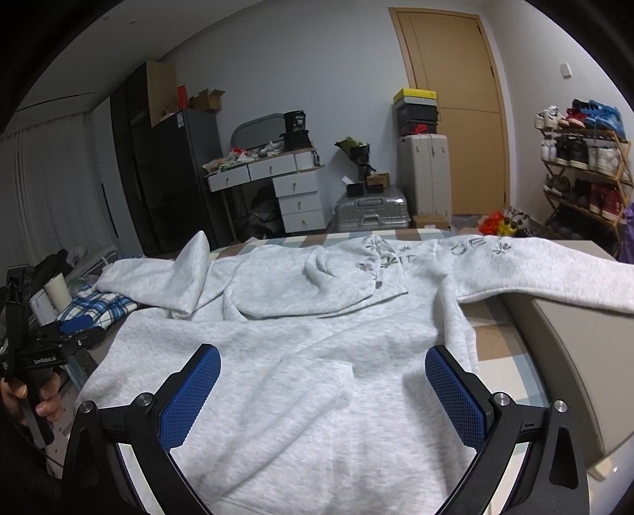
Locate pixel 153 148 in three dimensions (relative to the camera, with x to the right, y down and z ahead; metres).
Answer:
(-1.521, -1.114, 1.586)

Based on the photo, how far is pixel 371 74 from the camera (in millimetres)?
1452

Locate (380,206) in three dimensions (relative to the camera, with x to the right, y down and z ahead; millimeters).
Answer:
(324, -390, 1381)

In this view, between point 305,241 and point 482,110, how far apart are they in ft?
6.46

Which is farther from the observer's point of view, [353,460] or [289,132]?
[289,132]

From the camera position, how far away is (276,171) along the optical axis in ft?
5.26

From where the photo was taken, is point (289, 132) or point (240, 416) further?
point (289, 132)

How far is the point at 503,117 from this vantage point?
1324mm

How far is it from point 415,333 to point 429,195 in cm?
147.7

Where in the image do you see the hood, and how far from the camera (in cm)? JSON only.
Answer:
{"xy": [309, 285], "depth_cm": 33.5}

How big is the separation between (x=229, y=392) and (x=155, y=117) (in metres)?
2.54

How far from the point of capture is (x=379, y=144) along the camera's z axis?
173.2cm

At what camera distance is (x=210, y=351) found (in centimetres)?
9.6

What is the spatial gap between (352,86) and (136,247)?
2.63 meters

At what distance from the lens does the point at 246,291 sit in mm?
349

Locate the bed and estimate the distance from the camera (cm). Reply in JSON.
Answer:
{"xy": [503, 349], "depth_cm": 21.4}

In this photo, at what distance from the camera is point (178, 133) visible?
59.43 inches

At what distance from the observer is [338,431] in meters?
0.17

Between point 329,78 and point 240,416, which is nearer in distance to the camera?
point 240,416
